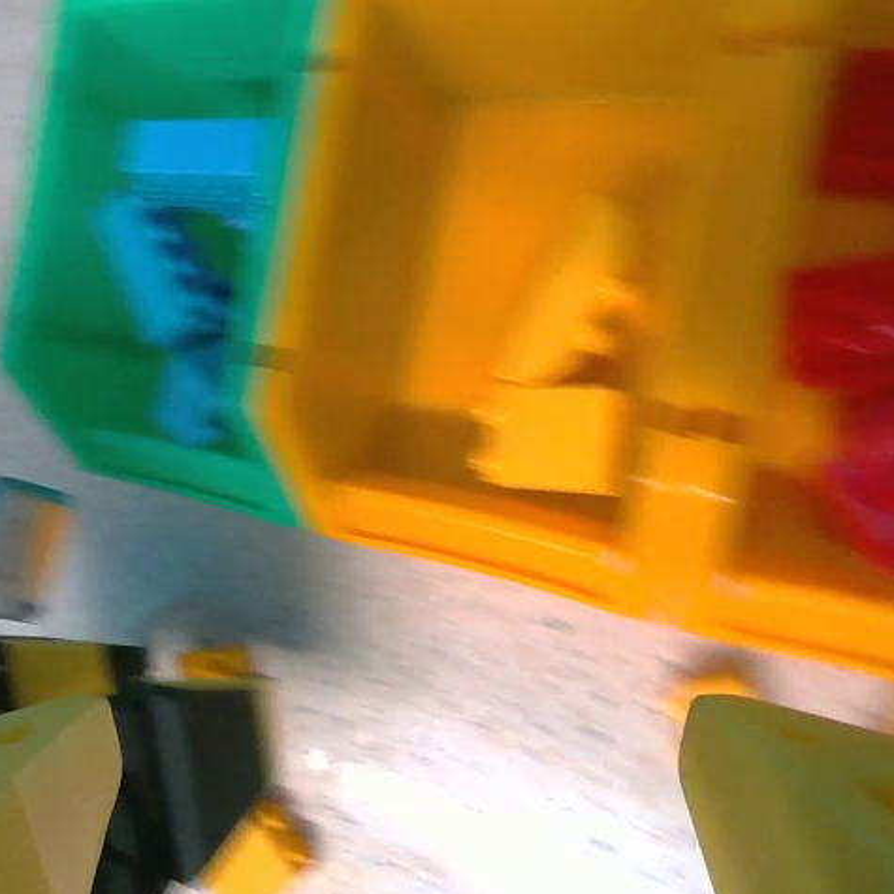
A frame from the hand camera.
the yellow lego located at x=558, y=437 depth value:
22.5 cm
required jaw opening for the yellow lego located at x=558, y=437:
4.3 cm
